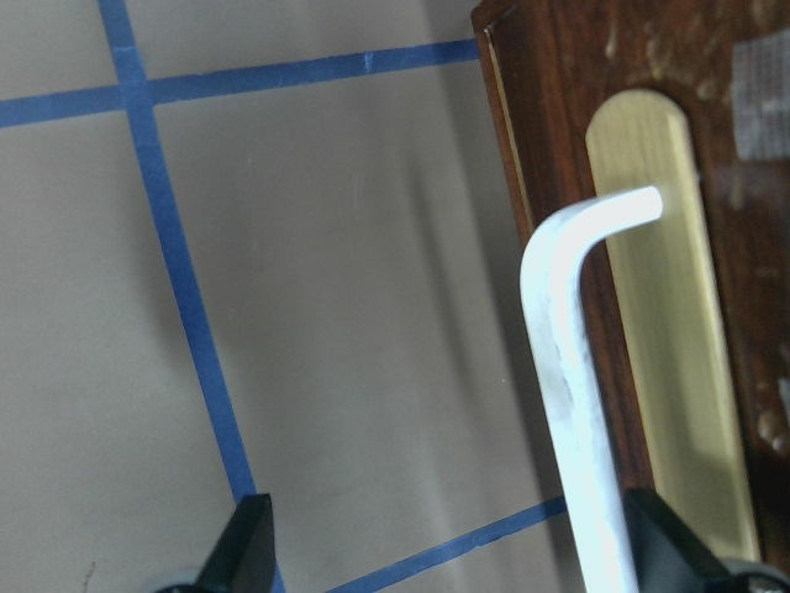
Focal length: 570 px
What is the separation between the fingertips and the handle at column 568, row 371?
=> approx 5.2 cm
